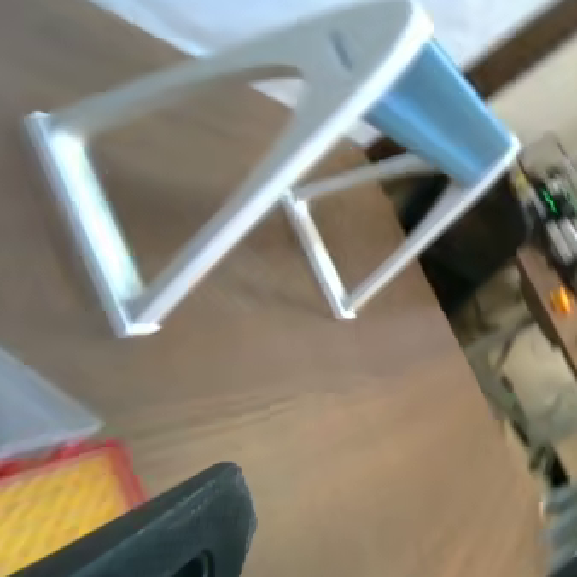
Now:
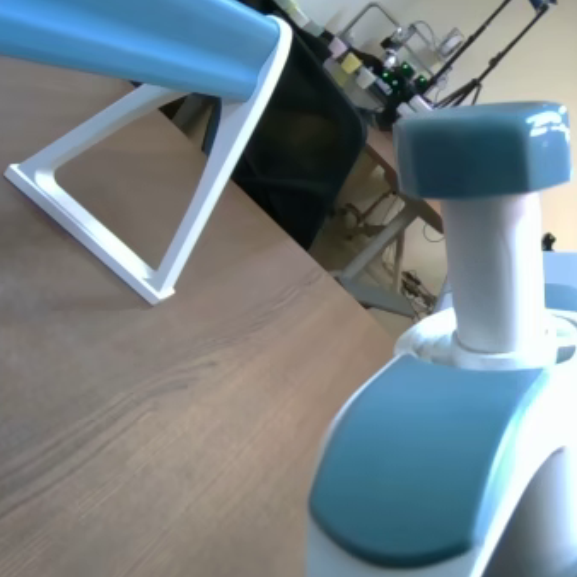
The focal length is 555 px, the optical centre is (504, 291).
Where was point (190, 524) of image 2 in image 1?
[315, 502]
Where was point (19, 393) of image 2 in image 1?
[244, 349]
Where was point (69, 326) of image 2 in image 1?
[283, 314]
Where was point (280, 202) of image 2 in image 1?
[435, 276]
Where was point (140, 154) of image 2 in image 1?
[357, 206]
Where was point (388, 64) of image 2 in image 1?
[550, 186]
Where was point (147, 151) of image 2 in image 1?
[362, 205]
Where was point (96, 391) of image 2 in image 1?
[286, 369]
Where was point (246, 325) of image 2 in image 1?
[391, 363]
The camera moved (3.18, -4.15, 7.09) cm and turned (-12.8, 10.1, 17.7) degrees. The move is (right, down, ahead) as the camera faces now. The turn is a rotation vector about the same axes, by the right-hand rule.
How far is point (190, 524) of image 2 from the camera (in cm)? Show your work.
Match in image 1: (315, 502)
Lens distortion: small
Corrected for the turn = (315, 502) rotated by (12.8, -10.1, -17.7) degrees = (274, 441)
Disparity in x = 274 − 190 = 84 px
Pixels from centre = 274 − 504 = -230 px
Depth = (focal length × move right − pixels from centre × move ahead) ÷ disparity = (555 × 3.18 − (-230) × 7.09) ÷ 84 = (1764.9 − (-1630.7)) ÷ 84 = 3395.6 ÷ 84 = 40.4 cm
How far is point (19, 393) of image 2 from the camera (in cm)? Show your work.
Match in image 1: (244, 349)
Lens distortion: too large to triangulate
Estimated depth ≈ 36.9 cm
